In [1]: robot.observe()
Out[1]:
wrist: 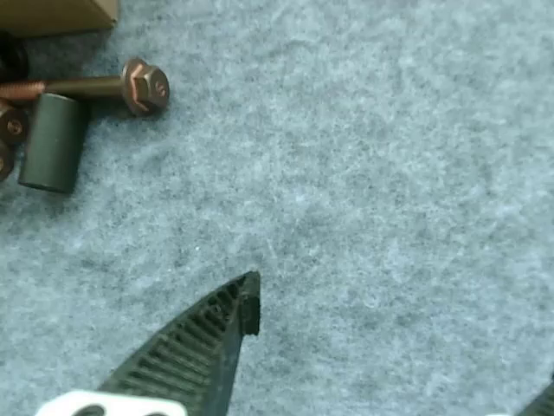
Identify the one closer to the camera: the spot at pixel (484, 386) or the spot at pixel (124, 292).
Depth-wise, of the spot at pixel (484, 386) and the spot at pixel (124, 292), the nearer is the spot at pixel (484, 386).

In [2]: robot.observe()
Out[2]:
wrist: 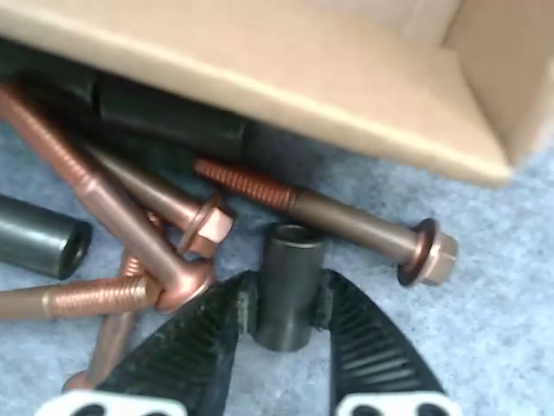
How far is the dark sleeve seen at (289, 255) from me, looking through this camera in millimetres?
From where the picture was taken, the dark sleeve seen at (289, 255) is about 105 millimetres away.

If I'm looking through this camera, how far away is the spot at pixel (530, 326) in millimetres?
The depth of the spot at pixel (530, 326) is 123 millimetres.

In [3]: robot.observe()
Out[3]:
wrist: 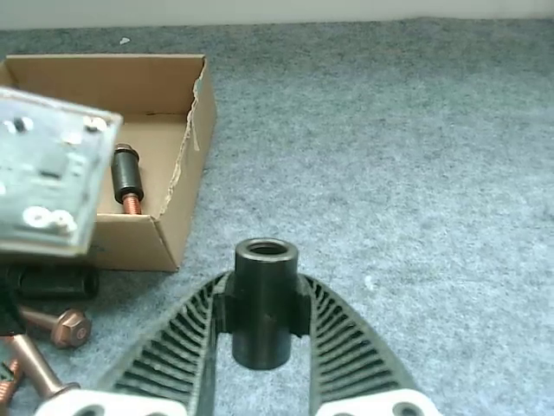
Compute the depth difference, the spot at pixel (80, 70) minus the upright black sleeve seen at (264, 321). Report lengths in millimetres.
Relative to the camera, the spot at pixel (80, 70) is deeper than the upright black sleeve seen at (264, 321) by 186 millimetres.

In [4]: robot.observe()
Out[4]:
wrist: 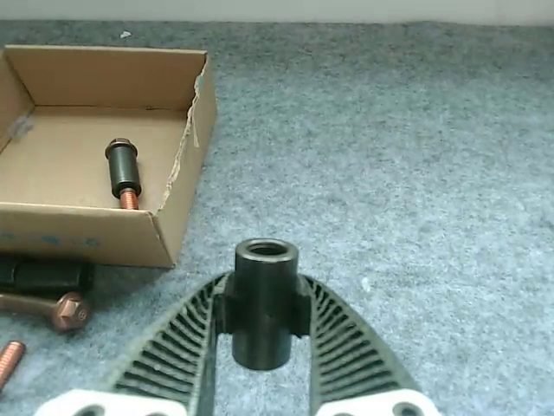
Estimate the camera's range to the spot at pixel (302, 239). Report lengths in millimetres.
The z-distance from the camera to the spot at pixel (302, 239) is 241 millimetres.

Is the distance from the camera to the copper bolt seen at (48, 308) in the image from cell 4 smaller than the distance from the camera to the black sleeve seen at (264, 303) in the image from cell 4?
No.

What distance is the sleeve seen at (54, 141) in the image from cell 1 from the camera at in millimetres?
The sleeve seen at (54, 141) in the image from cell 1 sits 141 millimetres from the camera.

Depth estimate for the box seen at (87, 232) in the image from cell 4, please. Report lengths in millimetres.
Measured from the camera, the box seen at (87, 232) in the image from cell 4 is 201 millimetres away.

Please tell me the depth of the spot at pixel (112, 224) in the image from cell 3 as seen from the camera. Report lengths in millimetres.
Along the camera's viewing axis, the spot at pixel (112, 224) in the image from cell 3 is 194 millimetres out.

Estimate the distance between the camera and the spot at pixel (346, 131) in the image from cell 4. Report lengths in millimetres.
The spot at pixel (346, 131) in the image from cell 4 has a depth from the camera of 304 millimetres.

